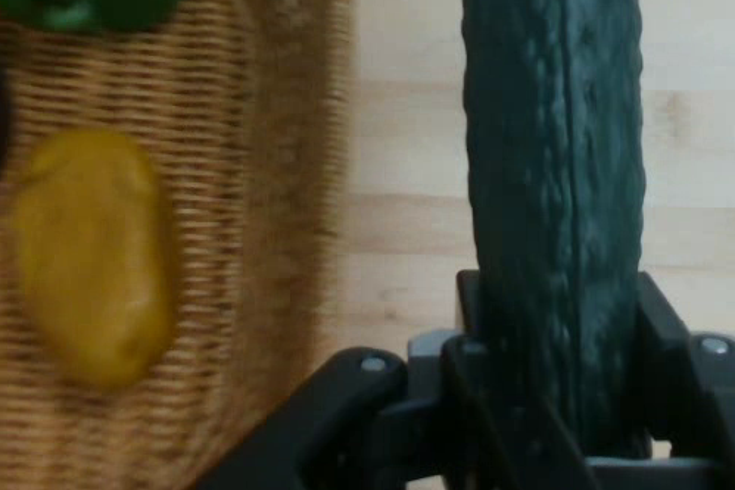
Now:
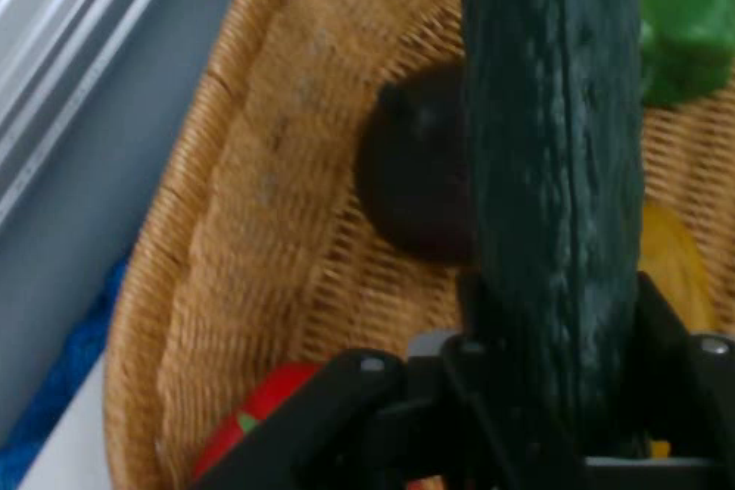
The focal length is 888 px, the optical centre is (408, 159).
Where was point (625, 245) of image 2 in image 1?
moved
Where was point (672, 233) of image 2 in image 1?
[107, 150]
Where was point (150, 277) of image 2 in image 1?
out of view
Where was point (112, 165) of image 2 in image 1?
out of view
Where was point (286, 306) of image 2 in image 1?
out of view
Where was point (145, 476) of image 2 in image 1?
out of view
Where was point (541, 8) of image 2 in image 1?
moved
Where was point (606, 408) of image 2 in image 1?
moved
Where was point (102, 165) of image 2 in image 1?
out of view
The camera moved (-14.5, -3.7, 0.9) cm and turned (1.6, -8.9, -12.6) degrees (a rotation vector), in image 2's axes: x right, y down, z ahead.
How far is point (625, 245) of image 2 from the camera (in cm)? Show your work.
In image 1: it moved, so can't triangulate
Estimated depth ≈ 14.7 cm
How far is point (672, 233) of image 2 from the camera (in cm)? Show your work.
In image 1: (107, 150)
Lens distortion: small
With the camera's turn undone = (107, 150) rotated by (-1.6, 8.9, 12.6) degrees = (259, 126)
Parallax in x = 259 − 672 = -413 px
Pixels from centre = 259 − 408 = -149 px
Depth = (focal length × move right − pixels from centre × move ahead) ÷ parallax = (888 × (-14.5) − (-149) × 0.9) ÷ (-413) = (-12876 − (-134.1)) ÷ (-413) = -12741.9 ÷ (-413) = 30.9 cm
